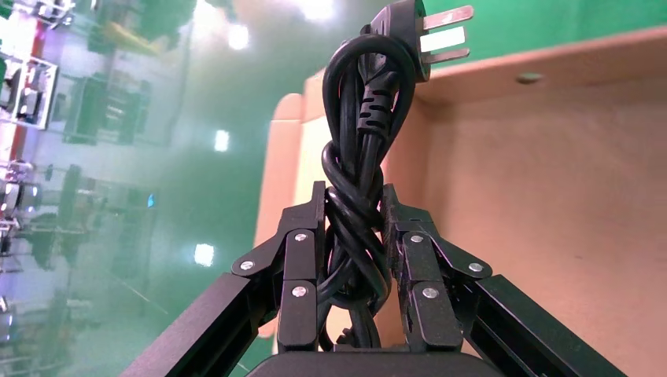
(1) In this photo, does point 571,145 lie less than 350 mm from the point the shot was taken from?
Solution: Yes
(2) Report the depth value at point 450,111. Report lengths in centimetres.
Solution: 31.1 cm
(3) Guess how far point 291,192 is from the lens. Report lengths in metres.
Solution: 0.425 m
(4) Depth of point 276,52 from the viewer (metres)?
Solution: 0.471 m
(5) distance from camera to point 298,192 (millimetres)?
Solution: 419 mm
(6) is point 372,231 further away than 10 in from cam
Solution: No
